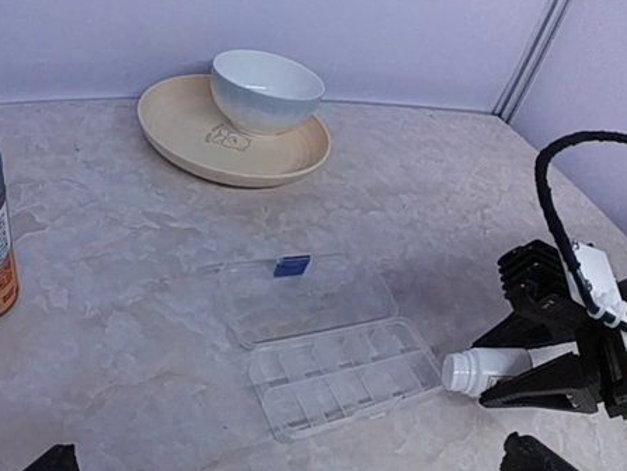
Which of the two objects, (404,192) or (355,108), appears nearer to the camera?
(404,192)

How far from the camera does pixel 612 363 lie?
23.3 cm

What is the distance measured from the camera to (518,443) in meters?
0.09

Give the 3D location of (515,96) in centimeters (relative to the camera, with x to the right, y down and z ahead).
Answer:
(39.2, -26.7, 87.9)

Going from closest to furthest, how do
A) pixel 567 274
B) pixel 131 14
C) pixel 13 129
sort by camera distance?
pixel 567 274 → pixel 13 129 → pixel 131 14

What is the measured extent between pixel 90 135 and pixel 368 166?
300mm

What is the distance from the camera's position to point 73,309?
296mm

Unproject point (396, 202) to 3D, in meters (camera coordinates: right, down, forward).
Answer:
(0.086, -0.034, 0.512)

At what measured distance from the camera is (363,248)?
0.44 metres

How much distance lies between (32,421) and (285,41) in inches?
20.40

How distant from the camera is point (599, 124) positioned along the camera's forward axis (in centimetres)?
75.8

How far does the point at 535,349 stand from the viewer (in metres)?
0.32

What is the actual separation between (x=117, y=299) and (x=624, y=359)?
0.32m

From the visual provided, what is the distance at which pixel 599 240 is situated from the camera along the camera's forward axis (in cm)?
61.7

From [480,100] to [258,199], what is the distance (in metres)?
0.58

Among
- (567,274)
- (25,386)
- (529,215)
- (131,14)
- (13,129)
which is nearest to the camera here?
(567,274)

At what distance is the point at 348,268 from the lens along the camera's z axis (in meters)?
0.41

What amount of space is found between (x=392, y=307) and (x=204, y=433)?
18.7 centimetres

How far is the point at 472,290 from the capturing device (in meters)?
0.44

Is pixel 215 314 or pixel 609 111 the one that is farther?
pixel 609 111

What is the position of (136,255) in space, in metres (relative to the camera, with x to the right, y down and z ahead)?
(-0.130, 0.015, 0.349)

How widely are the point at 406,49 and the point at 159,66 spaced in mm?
364

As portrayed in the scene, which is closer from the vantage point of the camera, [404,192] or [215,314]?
[215,314]
